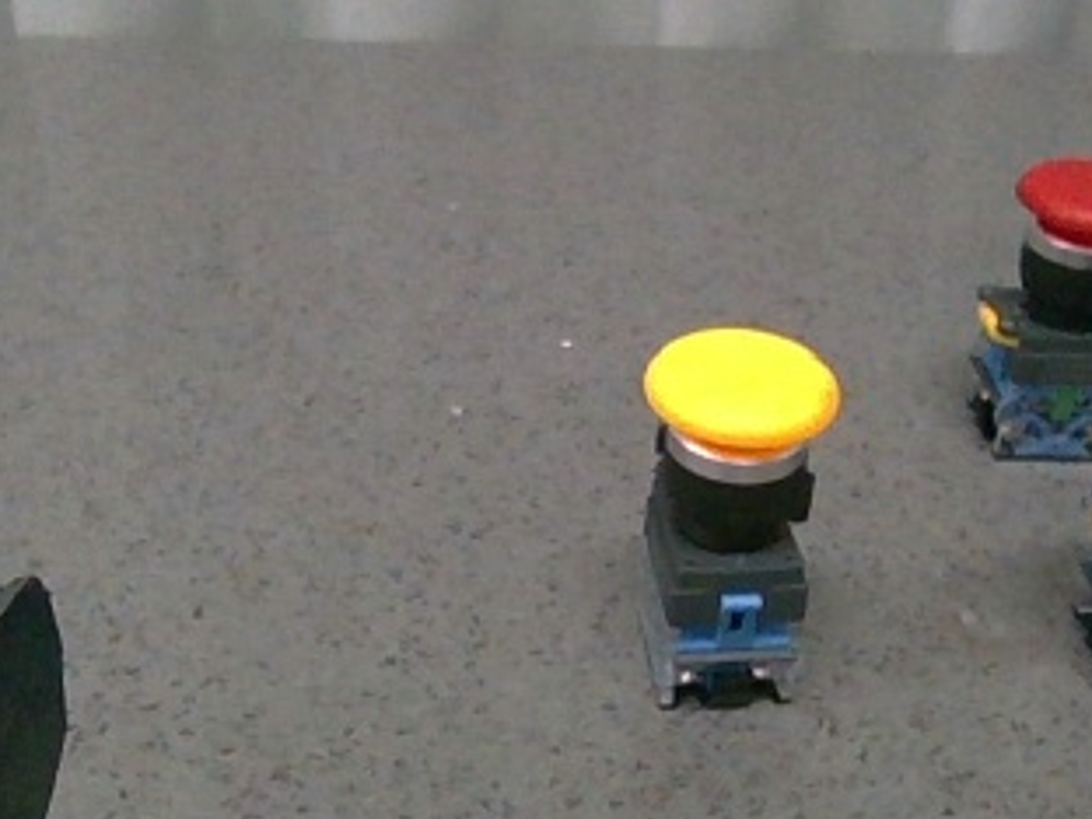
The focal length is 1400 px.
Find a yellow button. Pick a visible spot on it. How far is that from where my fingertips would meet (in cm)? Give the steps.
Where the fingertips would meet: pixel (603, 612), depth ≈ 10.2 cm
Yellow button: pixel (729, 386), depth ≈ 27.4 cm
Ahead = object depth − fingertip depth = 27.4 − 10.2 = 17.2 cm
Right of the fingertips ≈ 4.0 cm
Down from the fingertips ≈ -0.8 cm
Total distance = √(ahead² + right² + down²) = √(17.2² + 4.0² + (-0.8)²) = 17.7 cm
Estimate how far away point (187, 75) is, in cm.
65.4
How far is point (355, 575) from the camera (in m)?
0.336
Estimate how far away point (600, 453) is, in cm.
38.2
